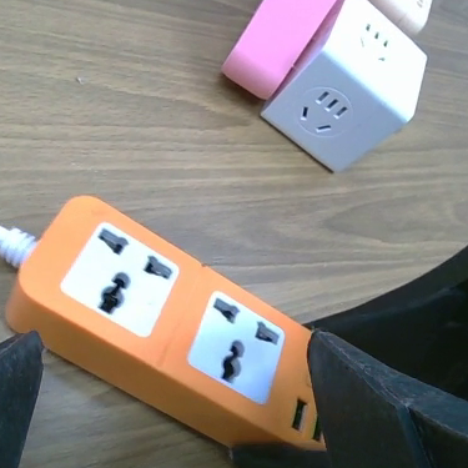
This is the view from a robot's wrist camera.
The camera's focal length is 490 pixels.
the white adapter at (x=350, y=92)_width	6 cm
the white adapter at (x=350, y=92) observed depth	24 cm
